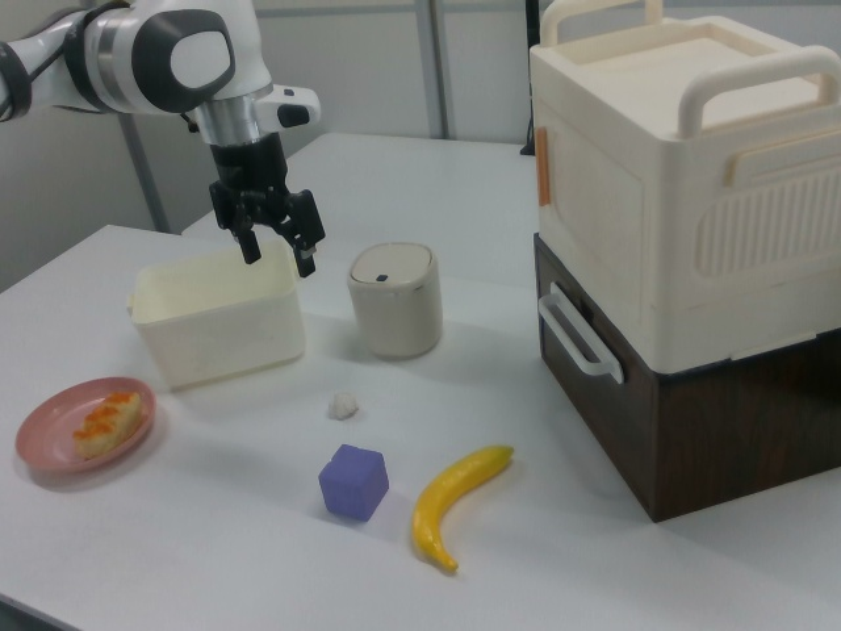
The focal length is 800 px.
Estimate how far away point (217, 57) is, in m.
0.75
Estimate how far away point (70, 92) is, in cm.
76.1
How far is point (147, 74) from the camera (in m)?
0.71
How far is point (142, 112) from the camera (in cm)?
75.4
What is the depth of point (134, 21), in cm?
70.6
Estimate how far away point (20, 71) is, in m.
0.71
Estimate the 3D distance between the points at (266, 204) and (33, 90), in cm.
25.5
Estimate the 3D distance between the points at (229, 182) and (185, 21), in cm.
18.8
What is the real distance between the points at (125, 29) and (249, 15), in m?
0.13
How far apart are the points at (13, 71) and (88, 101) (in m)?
0.07
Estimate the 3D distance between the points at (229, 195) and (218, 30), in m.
0.23
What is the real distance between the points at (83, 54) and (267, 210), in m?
0.24
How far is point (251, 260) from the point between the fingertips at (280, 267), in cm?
4.4
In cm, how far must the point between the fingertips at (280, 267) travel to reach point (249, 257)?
4.6
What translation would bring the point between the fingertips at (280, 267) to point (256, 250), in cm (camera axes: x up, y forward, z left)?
2.2, 2.3, 3.3
